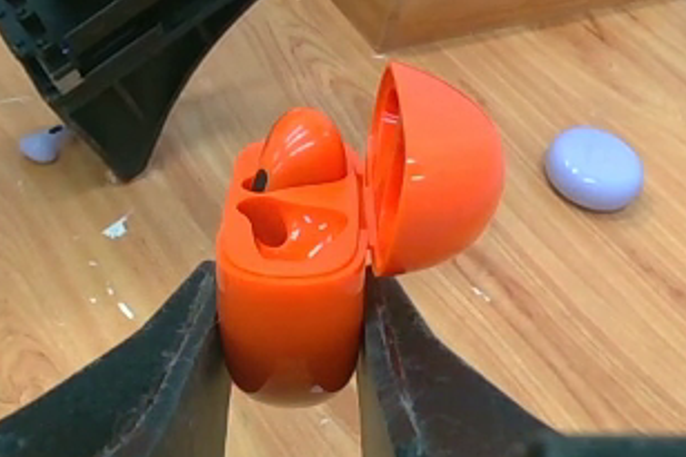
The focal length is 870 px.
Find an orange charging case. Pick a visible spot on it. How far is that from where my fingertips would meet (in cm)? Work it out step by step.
Where the fingertips would meet: pixel (296, 286), depth ≈ 14.9 cm
Orange charging case: pixel (337, 212), depth ≈ 12.3 cm
Ahead = object depth − fingertip depth = 12.3 − 14.9 = -2.6 cm
Right of the fingertips ≈ 0.7 cm
Down from the fingertips ≈ -1.4 cm
Distance = √(ahead² + right² + down²) = √((-2.6)² + 0.7² + (-1.4)²) = 3.0 cm
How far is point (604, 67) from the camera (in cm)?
52.9
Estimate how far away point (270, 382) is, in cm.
11.7
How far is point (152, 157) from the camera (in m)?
0.400
